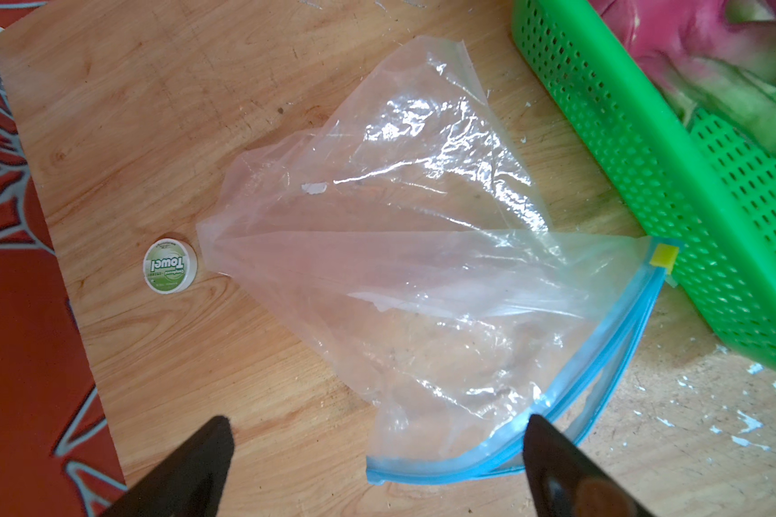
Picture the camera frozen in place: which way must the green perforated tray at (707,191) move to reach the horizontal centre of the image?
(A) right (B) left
B

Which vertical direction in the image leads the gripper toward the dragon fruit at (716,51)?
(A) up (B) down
A

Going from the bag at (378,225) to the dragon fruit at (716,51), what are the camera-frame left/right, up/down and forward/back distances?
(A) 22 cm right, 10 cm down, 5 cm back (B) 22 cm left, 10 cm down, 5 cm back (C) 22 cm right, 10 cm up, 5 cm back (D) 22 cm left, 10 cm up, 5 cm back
C

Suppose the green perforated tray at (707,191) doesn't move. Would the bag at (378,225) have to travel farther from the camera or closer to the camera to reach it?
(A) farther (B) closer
B

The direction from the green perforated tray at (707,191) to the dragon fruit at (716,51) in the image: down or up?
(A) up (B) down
A

